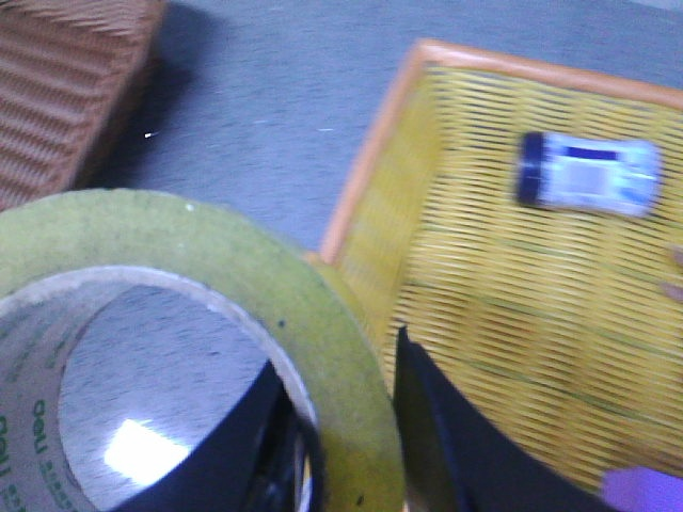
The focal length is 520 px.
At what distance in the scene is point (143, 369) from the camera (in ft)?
1.201

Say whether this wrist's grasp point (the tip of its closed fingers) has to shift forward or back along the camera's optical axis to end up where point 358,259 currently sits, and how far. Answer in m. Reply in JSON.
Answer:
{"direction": "forward", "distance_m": 0.217}

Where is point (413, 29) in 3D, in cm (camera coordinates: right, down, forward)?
(6.4, -18.1, 44.7)

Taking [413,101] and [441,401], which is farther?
[413,101]

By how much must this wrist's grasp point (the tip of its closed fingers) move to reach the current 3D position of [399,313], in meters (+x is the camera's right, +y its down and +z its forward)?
(0.038, 0.015, 0.238)

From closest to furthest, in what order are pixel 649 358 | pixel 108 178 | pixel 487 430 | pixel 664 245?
pixel 487 430, pixel 649 358, pixel 664 245, pixel 108 178

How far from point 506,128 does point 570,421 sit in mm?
193

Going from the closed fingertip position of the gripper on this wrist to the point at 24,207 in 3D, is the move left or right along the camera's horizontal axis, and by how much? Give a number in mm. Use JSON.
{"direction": "left", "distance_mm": 61}

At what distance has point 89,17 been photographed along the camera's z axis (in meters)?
0.440

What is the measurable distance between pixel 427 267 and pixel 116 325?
0.225 m

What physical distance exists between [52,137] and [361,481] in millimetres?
424

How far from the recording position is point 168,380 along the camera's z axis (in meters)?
0.362

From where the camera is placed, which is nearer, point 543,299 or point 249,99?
point 543,299

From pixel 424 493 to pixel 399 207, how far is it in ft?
0.925

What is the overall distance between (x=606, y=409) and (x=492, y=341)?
7.6 centimetres

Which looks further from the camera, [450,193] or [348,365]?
[450,193]

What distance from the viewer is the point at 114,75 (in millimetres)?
373

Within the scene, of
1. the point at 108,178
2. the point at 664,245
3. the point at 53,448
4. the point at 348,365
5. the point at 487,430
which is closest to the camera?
the point at 487,430

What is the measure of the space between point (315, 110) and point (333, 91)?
23 millimetres

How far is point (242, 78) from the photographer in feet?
1.460

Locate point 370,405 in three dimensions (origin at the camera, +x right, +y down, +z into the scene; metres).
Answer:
(0.006, 0.031, 0.101)

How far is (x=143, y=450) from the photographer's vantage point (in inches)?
13.68

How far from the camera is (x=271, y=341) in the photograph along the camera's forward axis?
101mm

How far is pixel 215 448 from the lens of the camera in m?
0.076

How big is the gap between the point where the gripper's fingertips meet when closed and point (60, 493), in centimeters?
8.2

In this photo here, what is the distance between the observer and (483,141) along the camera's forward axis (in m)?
0.374

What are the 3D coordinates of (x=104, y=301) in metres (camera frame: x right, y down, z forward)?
(-0.063, 0.015, 0.142)
